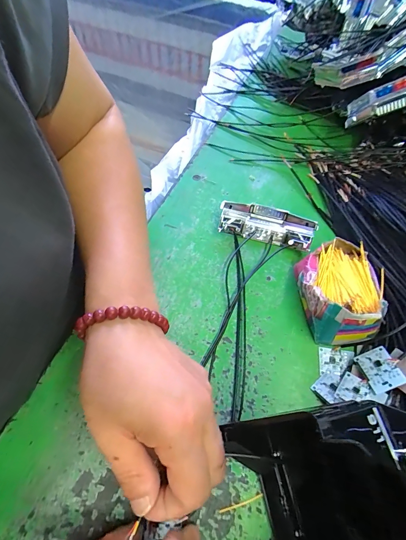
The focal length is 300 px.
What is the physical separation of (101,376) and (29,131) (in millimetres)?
133

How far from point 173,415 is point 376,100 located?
38.7 cm

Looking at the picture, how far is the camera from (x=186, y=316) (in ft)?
0.892

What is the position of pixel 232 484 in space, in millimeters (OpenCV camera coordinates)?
(21, 155, 215)

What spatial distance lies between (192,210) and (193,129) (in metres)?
0.157

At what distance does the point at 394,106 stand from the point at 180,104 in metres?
0.700

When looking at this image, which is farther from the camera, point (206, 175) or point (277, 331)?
point (206, 175)

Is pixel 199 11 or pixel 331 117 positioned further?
pixel 199 11

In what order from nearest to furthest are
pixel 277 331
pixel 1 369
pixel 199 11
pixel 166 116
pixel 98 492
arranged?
pixel 1 369, pixel 98 492, pixel 277 331, pixel 199 11, pixel 166 116

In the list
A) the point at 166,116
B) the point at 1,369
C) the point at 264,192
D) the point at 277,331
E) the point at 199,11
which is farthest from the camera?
the point at 166,116

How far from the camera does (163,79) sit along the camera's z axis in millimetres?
842

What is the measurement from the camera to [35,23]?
0.161m

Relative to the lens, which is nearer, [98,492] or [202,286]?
[98,492]

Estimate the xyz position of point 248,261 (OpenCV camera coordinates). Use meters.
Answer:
(0.047, -0.009, 0.308)

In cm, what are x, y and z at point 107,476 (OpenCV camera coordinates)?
(-6.9, 14.9, 21.4)

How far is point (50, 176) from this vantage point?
0.165 metres

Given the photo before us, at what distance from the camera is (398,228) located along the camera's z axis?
29.2cm

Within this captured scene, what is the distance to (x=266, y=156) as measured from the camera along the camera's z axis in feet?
1.235

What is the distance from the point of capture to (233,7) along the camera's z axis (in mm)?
650

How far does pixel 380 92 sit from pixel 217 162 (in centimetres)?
19.7

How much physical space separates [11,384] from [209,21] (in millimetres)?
826

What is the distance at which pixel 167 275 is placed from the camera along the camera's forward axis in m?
0.292

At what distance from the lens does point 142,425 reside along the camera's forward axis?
158 mm
